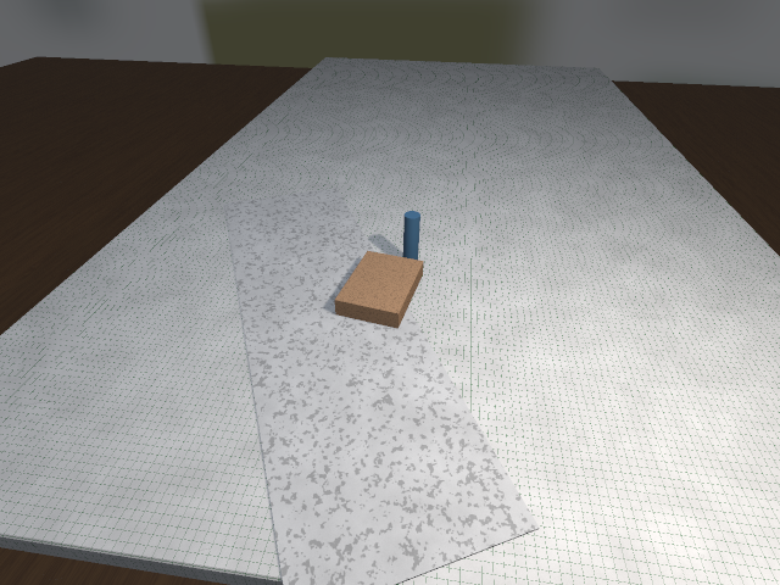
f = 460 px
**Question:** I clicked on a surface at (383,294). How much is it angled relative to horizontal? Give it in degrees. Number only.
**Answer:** 0

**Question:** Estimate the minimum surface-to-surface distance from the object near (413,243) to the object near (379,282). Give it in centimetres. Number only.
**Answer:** 1.0

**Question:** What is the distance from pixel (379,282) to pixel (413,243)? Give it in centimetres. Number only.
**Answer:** 8.6

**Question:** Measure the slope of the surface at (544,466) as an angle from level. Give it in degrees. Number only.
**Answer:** 0

